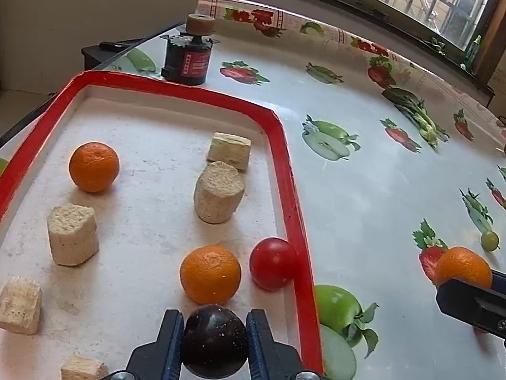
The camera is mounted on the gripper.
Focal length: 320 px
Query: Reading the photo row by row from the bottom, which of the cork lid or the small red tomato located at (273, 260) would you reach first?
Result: The small red tomato.
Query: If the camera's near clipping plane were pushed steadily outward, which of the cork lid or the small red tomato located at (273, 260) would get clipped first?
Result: The small red tomato.
